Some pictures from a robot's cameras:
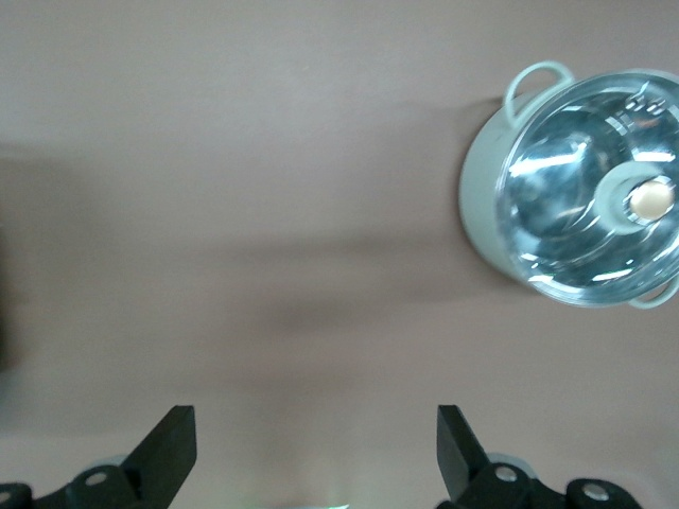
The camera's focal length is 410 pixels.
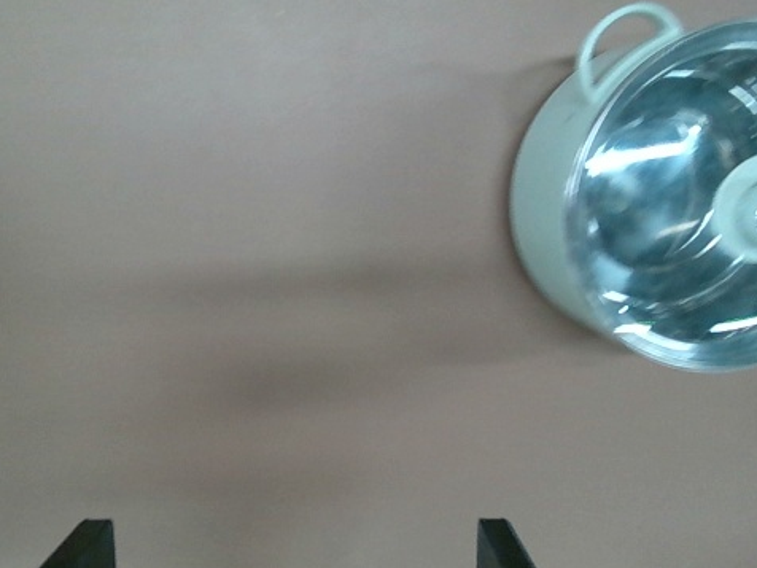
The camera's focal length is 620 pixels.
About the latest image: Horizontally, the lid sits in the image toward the right.
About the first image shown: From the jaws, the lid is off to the right as seen in the photo.
